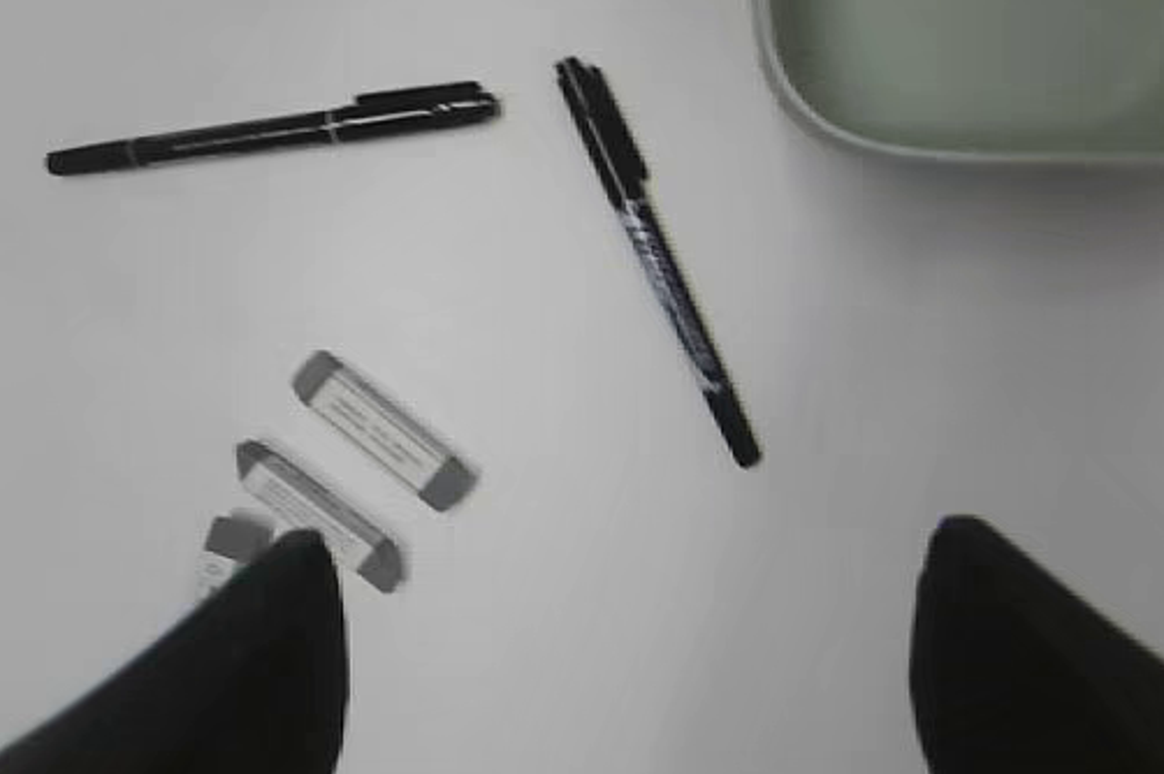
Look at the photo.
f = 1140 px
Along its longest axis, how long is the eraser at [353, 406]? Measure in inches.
I'd say 2.6 in.
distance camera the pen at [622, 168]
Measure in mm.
About 349 mm from the camera.
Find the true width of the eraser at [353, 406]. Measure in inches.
Maybe 0.7 in.
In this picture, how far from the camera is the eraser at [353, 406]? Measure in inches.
Maybe 14.0 in.
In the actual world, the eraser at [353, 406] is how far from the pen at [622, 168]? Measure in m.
Around 0.112 m.
